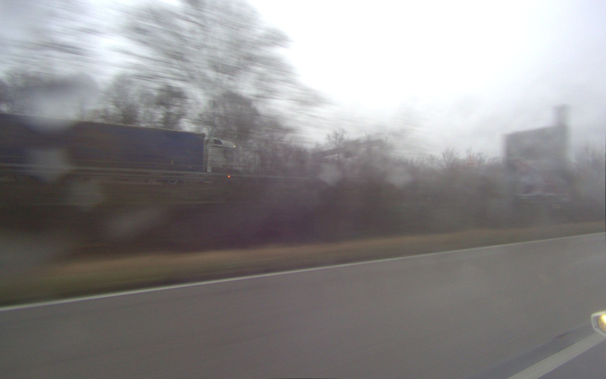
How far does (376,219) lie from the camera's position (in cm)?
1343

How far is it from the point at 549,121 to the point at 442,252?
13.4 meters

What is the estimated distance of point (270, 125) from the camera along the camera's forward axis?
1377cm

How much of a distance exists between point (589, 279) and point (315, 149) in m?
9.50

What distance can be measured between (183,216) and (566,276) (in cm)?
1094

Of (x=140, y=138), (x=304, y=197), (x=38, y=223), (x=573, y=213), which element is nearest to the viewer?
(x=38, y=223)

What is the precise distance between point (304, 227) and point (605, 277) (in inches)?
360

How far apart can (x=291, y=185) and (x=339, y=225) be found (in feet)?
8.29

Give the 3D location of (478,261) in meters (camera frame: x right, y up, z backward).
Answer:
(3.84, -1.48, -6.92)

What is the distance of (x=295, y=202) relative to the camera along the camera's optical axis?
38.7 ft

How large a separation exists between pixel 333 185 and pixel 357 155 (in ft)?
5.31

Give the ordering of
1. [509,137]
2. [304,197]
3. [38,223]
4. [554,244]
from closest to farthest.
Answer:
[38,223]
[554,244]
[304,197]
[509,137]

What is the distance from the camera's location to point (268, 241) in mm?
10380

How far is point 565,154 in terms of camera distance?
51.6 feet

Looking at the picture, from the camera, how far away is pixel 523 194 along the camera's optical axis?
16.5m

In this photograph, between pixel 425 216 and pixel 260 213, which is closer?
pixel 260 213

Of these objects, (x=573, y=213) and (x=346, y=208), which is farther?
(x=573, y=213)

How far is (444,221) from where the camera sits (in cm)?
1476

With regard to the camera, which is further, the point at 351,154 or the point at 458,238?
the point at 351,154

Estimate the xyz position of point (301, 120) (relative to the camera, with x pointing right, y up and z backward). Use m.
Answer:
(-0.17, 3.21, -14.65)

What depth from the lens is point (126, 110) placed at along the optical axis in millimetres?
10340

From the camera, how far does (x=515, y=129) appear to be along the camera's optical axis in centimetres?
1772

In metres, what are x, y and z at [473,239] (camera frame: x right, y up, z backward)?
(5.18, -1.41, -9.55)
